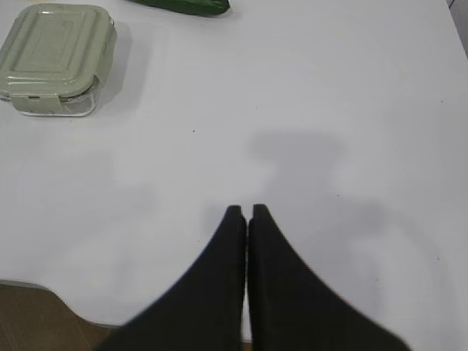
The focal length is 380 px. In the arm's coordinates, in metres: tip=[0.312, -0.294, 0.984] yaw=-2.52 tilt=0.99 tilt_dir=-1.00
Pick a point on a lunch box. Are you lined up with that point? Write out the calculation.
Lunch box: pixel (54, 57)
Where the gripper would land if lowered vertically: (221, 330)
Gap right in the image ≈ -0.176 m
Gap up in the image ≈ 0.252 m
Image right, in the arm's axes = (cos(yaw), sin(yaw)) = (cos(-2.52), sin(-2.52)) = (-0.813, -0.582)
Image up, in the arm's axes = (-sin(yaw), cos(yaw)) = (0.582, -0.813)
Move = gap right · image right + gap up · image up = -0.176 · (-0.813, -0.582) + 0.252 · (0.582, -0.813) = (0.290, -0.102) m
Goal = tip + move = (0.312, -0.294) + (0.290, -0.102) = (0.602, -0.396) m
Distance to move = √(0.290² + (-0.102)²) = 0.307 m
Lined up (within 0.02 m)? 0.307 ≥ 0.02, so no
